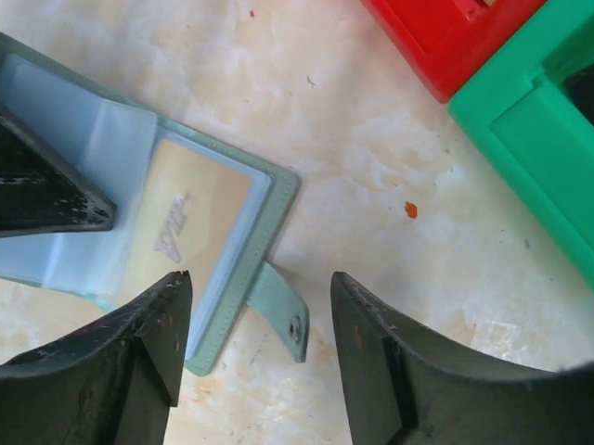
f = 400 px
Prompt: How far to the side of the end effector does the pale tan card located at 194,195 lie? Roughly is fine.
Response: Left: 3 cm

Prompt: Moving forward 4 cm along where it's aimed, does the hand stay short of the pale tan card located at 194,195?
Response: Yes

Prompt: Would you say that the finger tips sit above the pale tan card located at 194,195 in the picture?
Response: No

